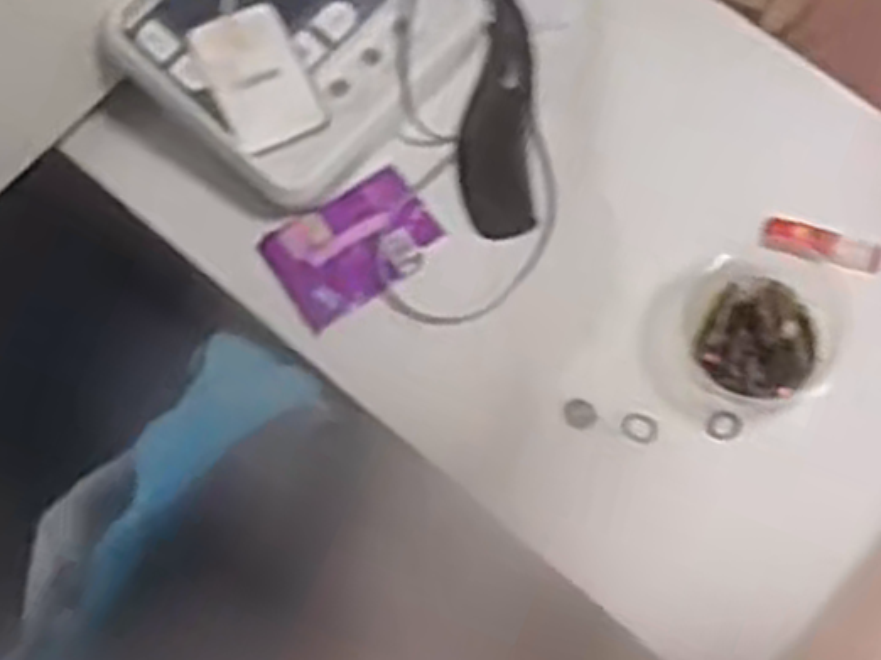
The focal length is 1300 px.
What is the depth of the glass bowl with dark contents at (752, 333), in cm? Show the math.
Endpoints: (678, 333), (846, 333)
True size ≈ 10.9 cm
Size in pixels = 846 − 678 = 168 px
Depth = focal length × true size / size in pixels = 1300 × 10.9 / 168 = 84.3 cm
